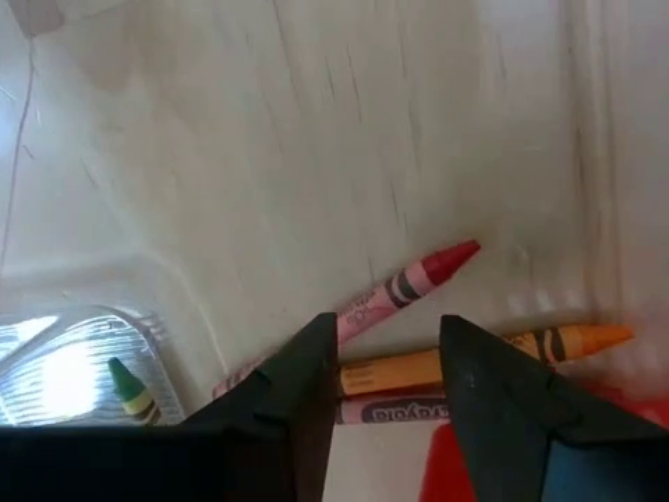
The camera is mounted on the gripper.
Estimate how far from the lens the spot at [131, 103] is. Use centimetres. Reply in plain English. The range from the camera to the spot at [131, 103] is 11.2 centimetres.
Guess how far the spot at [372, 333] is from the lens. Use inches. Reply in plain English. Looking through the camera, the spot at [372, 333] is about 5.0 inches away.
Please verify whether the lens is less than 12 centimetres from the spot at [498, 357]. yes
